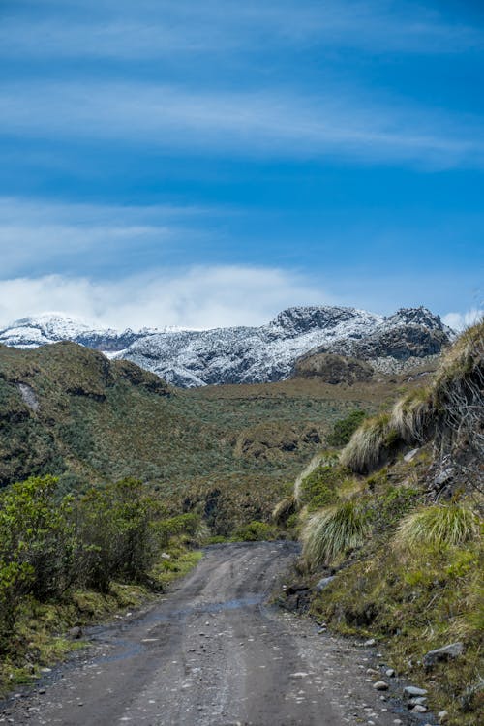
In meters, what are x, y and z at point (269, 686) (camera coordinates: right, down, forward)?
(0.35, 4.10, 7.16)

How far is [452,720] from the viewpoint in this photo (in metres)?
5.65

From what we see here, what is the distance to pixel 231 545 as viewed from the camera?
97.3 ft

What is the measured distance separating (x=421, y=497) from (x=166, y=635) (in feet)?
20.5

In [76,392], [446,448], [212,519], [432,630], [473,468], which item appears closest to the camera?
[432,630]

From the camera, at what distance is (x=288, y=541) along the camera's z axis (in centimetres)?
2805

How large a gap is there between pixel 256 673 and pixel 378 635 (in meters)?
2.37

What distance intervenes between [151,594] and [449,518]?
9.88m

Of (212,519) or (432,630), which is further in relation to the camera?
(212,519)

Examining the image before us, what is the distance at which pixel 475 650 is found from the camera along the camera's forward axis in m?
6.57

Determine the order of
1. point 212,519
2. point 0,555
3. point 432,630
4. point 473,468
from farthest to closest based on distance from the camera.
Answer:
point 212,519, point 473,468, point 0,555, point 432,630

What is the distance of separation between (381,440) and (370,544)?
6.02 metres

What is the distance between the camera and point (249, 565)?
68.3 feet

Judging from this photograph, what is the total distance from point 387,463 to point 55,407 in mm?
58861

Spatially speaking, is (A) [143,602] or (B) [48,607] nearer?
(B) [48,607]

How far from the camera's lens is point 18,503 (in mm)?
9945

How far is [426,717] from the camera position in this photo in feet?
19.4

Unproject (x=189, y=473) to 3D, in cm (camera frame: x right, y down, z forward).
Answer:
(-566, 1190, 6078)

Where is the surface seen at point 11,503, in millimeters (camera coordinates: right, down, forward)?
(-4045, 2468, 9922)

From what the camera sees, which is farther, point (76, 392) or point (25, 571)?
point (76, 392)

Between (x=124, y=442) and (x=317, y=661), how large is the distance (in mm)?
60695

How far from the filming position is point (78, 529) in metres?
13.6

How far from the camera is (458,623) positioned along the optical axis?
23.8 ft
